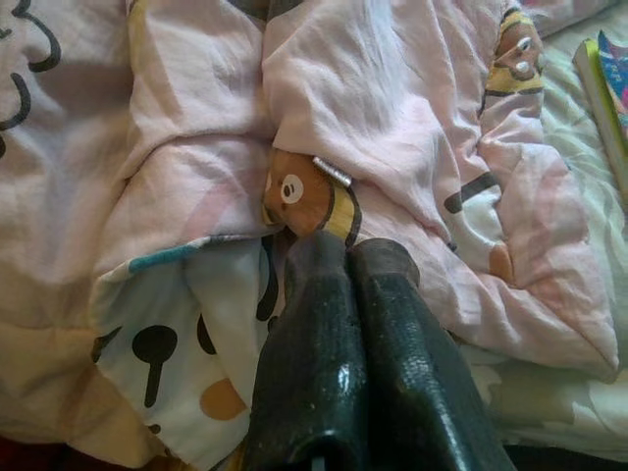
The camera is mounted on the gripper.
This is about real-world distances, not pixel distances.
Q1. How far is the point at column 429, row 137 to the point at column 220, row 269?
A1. 132 mm

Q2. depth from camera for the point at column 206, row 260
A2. 178 mm

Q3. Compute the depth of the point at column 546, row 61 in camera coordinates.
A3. 321 mm

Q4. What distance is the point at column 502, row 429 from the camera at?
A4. 246 mm

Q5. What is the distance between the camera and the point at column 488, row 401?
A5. 229 mm

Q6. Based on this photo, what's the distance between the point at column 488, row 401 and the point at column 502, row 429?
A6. 34 mm

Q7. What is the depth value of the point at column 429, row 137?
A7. 216 mm

